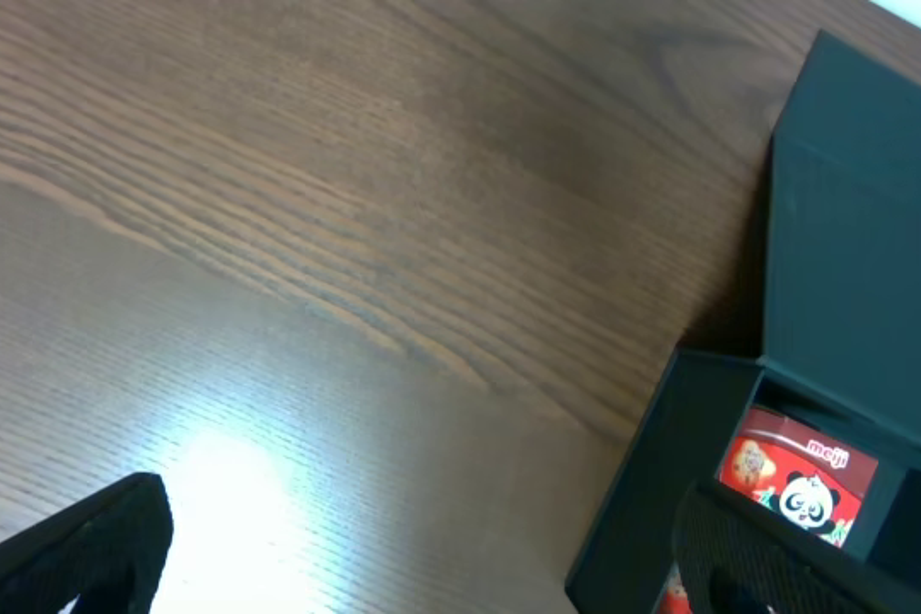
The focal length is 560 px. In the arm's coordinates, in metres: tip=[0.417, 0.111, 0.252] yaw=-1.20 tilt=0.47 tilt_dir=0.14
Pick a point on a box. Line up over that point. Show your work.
Box: pixel (851, 369)
Where the gripper would land: (368, 359)
Error right in the picture ≈ 0.269 m
Error up in the picture ≈ 0.003 m
Picture right, in the arm's axes = (cos(yaw), sin(yaw)) = (cos(-1.20), sin(-1.20)) = (0.362, -0.932)
Picture up, in the arm's axes = (-sin(yaw), cos(yaw)) = (0.932, 0.362)
Move = error right × picture right + error up × picture up = 0.269 × (0.362, -0.932) + 0.003 × (0.932, 0.362) = (0.100, -0.250) m
Goal = tip + move = (0.417, 0.111) + (0.100, -0.250) = (0.517, -0.139) m
Distance to move = √(0.100² + (-0.250)²) = 0.269 m
Lined up before moving (within 0.02 m)? 0.269 ≥ 0.02, so no
